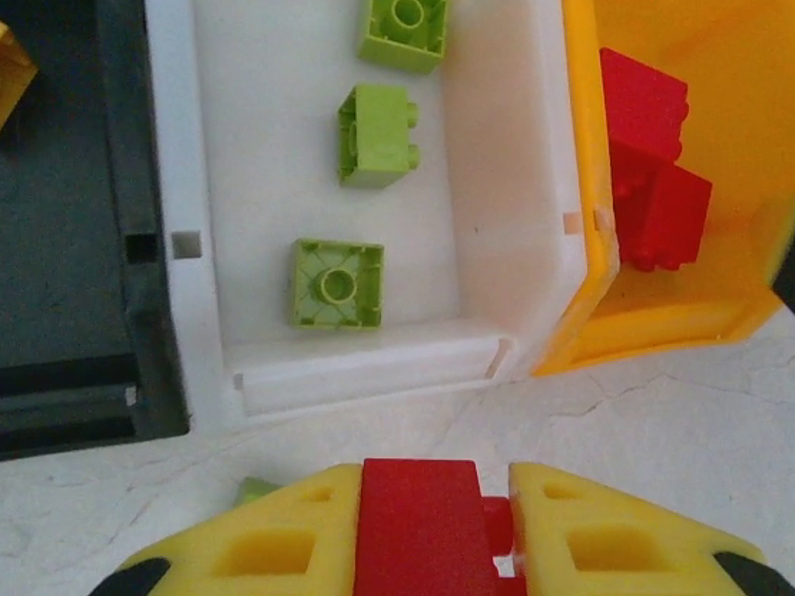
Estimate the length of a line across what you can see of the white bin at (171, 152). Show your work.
Real size ~ 11.8 cm
Edges: (162, 184), (573, 149)
Size in pixels = sqrt((573 - 162)**2 + (184 - 149)**2) = 412 px
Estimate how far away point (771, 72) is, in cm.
23.1
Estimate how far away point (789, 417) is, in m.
0.318
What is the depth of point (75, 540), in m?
0.193
